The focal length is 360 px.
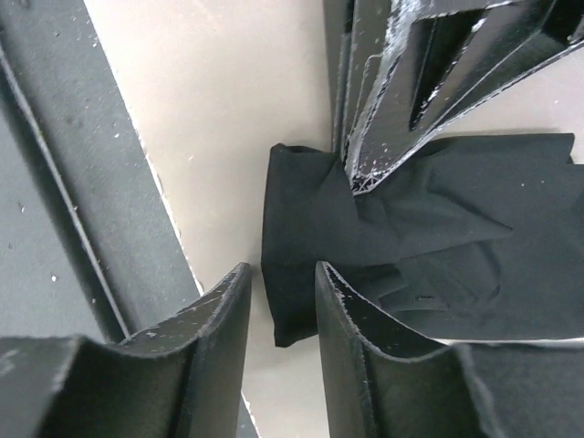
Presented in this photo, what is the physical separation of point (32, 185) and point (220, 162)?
0.071 m

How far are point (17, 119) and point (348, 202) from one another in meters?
0.130

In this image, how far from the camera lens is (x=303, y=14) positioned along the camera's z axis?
146 mm

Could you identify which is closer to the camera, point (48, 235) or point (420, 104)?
point (420, 104)

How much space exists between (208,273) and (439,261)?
0.330ft

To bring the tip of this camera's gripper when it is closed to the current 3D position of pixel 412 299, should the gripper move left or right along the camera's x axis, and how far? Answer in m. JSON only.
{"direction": "right", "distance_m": 0.057}

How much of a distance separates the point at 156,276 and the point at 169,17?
104mm

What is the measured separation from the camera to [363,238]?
0.475 feet

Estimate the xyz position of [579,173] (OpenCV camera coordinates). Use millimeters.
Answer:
(133, -22, 163)

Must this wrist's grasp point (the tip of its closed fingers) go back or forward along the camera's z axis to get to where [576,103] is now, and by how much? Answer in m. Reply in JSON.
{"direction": "forward", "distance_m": 0.024}

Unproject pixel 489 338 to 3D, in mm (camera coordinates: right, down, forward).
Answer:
(93, 55, 167)

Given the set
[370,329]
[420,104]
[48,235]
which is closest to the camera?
[370,329]

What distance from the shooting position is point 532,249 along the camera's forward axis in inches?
6.39

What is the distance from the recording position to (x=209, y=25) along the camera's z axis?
140 mm

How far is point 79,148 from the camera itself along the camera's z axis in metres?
0.143

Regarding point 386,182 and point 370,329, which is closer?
point 370,329

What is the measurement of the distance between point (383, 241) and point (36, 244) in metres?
0.136

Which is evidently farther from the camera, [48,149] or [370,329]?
[48,149]

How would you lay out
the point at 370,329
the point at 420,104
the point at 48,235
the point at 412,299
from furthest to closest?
the point at 412,299 → the point at 48,235 → the point at 420,104 → the point at 370,329

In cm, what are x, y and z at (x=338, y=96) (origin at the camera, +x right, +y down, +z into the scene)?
(1.6, -4.3, 12.1)

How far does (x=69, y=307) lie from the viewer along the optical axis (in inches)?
5.49

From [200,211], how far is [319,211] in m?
0.049

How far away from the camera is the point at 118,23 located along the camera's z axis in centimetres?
13.4

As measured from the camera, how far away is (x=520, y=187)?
159 mm

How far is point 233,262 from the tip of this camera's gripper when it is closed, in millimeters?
21

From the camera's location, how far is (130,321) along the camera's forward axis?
0.156m

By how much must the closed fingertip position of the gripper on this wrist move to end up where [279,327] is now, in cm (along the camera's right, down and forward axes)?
(-0.1, 2.4, 0.1)
